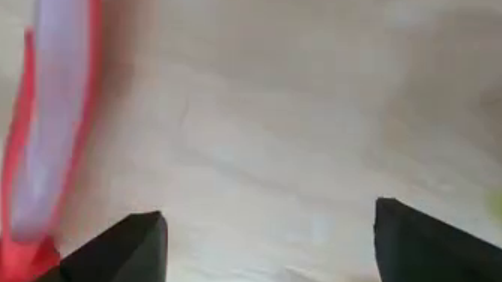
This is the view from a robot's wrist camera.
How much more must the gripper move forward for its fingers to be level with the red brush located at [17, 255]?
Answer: Something like 4.4 cm.
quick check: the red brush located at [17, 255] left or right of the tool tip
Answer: For the red brush located at [17, 255], it's left.
